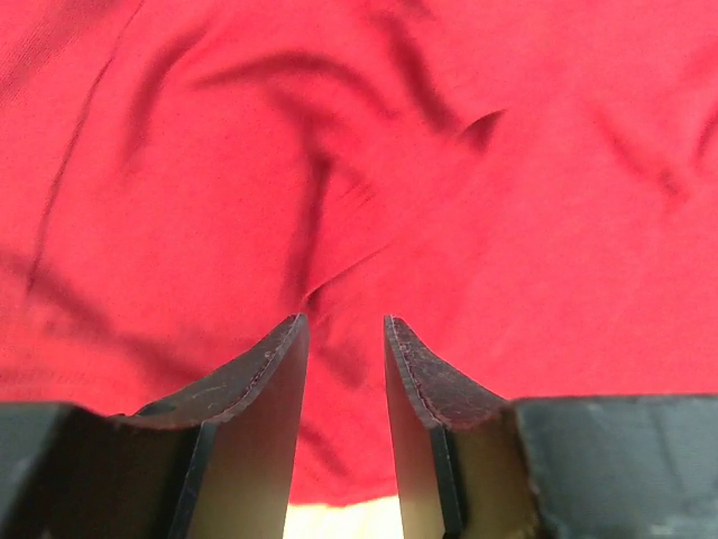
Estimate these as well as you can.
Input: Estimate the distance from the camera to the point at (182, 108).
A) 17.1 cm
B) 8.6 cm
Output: A) 17.1 cm
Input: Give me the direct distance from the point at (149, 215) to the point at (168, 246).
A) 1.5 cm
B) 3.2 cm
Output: A) 1.5 cm
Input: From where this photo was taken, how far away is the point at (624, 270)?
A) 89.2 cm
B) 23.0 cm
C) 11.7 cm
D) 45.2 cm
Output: B) 23.0 cm
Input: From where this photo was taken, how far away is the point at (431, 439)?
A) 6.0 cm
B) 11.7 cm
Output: A) 6.0 cm
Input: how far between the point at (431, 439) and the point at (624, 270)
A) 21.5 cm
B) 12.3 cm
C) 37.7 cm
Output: A) 21.5 cm
